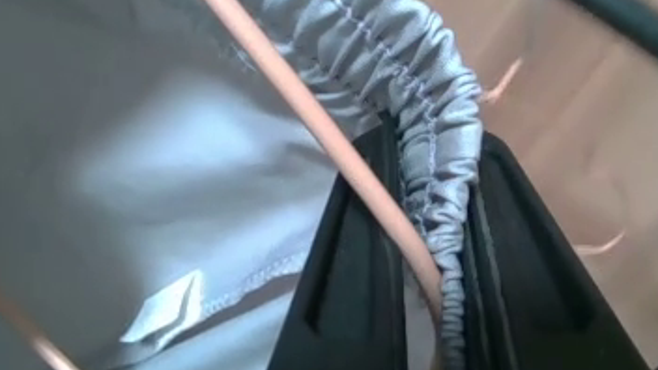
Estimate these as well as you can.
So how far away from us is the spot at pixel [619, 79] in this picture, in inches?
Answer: Approximately 18.2 inches.
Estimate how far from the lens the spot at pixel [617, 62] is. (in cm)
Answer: It's about 45.9 centimeters away.
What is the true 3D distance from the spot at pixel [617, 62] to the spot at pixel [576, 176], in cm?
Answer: I'd say 10.8 centimeters.
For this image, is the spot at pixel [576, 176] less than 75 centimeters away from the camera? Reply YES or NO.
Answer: YES
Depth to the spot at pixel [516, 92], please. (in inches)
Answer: About 19.7 inches.
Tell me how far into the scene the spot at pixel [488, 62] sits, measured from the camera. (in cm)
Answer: The depth is 50.0 centimeters.
